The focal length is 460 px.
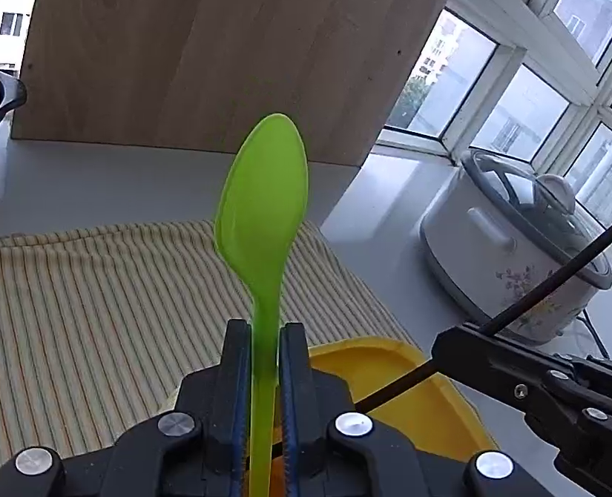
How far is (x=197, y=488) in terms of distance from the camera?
67 millimetres

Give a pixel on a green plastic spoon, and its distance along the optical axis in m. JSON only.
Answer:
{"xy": [265, 204], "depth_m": 0.137}

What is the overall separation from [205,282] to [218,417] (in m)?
0.311

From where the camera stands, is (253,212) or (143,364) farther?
(143,364)

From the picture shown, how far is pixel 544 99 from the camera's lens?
4.427ft

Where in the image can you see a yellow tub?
(409, 419)

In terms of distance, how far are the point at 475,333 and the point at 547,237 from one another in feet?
1.309

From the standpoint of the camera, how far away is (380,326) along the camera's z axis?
0.463 metres

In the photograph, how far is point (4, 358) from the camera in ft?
0.791

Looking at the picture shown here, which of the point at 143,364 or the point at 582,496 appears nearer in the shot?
the point at 143,364

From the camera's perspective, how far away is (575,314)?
1.722 ft

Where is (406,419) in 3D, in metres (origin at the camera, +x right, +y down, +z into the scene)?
(0.053, 0.087, 0.219)

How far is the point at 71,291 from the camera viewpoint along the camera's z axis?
1.009ft

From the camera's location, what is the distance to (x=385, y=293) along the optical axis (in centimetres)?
52.0

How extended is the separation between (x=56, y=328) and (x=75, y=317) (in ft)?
0.059

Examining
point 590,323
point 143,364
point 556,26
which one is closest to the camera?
point 143,364

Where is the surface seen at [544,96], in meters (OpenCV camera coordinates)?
(0.816, -0.493, 1.330)

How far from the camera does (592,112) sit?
4.889 ft

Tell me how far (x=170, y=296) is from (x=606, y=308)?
101.0cm
